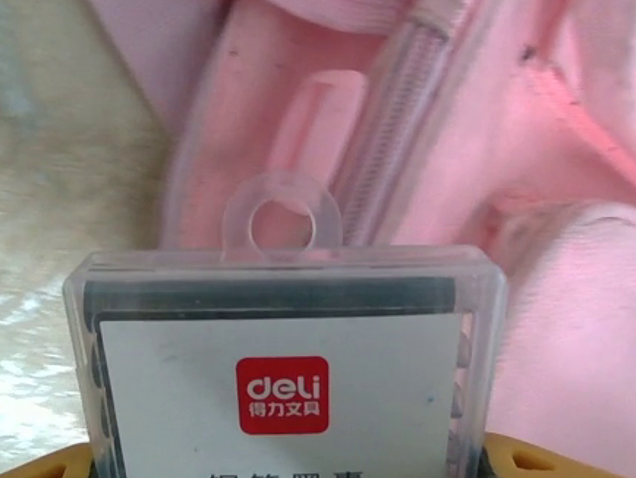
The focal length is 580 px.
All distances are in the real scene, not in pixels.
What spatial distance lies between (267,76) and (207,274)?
0.290 ft

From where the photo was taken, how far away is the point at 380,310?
0.068 m

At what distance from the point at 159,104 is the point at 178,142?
17 millimetres

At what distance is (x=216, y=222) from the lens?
151mm

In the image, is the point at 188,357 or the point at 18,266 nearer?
the point at 188,357

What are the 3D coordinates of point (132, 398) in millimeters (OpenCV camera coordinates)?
(-23, 20, 69)

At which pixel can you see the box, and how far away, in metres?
(285,468), 0.074 metres

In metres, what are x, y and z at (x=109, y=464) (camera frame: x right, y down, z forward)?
(-0.027, 0.029, 0.072)

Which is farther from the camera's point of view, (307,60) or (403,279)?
(307,60)

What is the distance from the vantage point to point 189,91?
0.518ft

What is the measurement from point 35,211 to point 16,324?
1.28 inches

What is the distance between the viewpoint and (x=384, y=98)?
0.128 metres

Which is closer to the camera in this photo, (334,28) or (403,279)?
(403,279)

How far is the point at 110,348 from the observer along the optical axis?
67mm

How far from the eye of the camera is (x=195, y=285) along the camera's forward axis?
2.61 inches

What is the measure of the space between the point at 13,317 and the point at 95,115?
0.060m

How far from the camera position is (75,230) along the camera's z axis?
15.4 cm

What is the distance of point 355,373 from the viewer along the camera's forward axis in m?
0.070
